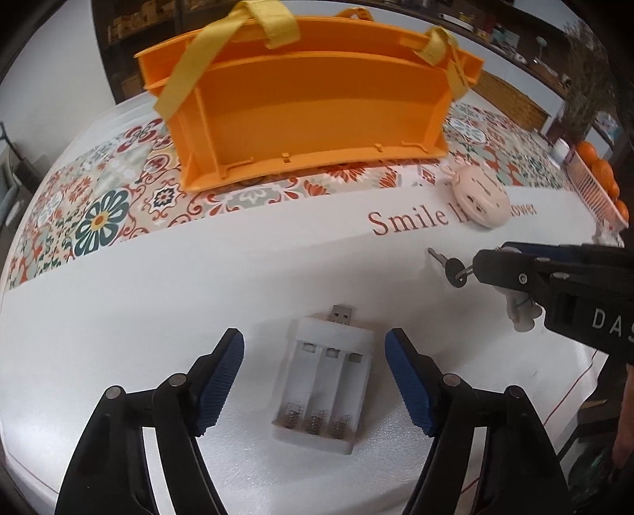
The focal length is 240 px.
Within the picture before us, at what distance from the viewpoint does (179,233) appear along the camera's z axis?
182 mm

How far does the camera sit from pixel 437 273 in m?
0.173

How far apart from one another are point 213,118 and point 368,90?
0.127 meters

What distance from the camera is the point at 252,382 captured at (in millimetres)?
132

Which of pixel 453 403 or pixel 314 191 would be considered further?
pixel 314 191

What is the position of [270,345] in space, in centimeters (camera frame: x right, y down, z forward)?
(-2.7, 4.7, 14.4)

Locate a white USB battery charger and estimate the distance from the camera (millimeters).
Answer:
(326, 382), 128 millimeters

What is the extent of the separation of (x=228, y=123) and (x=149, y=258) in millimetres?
127

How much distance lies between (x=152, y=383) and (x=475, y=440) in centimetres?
22.7

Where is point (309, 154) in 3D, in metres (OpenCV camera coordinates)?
(-0.005, -0.107, 0.208)

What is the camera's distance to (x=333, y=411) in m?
0.121

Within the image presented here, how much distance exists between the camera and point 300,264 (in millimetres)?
172

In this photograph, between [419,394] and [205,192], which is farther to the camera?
[205,192]

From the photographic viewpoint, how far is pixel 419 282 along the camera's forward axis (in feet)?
0.554

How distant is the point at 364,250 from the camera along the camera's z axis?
180 mm

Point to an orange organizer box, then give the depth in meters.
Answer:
(309,118), 0.176 meters

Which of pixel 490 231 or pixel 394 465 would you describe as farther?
pixel 490 231

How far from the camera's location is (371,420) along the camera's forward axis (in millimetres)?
123

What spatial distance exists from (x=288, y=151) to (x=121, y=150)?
0.299m
